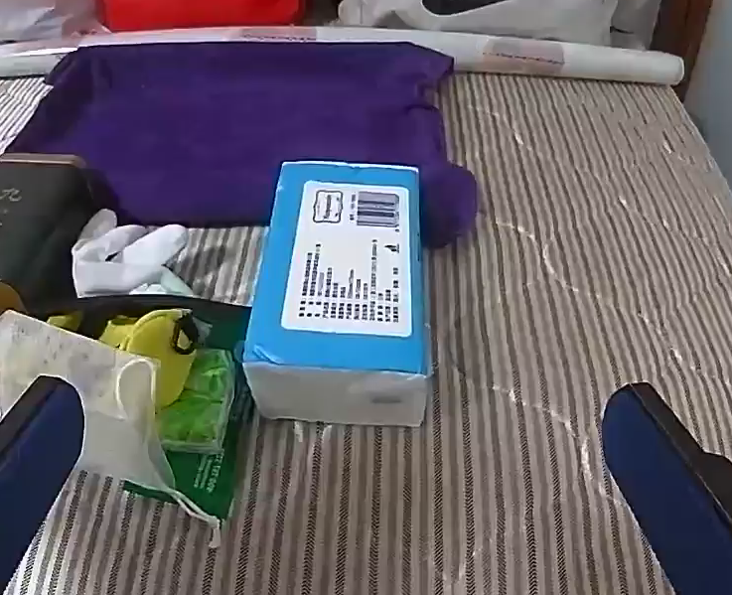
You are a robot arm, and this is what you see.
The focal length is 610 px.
The distance from the camera to point (x=583, y=352) is 366 millimetres.
In terms of distance to the camera, between point (x=129, y=117) and point (x=212, y=202) the larger belongs to point (x=129, y=117).
As far as I can tell, point (x=83, y=262) is 344 millimetres from the camera.
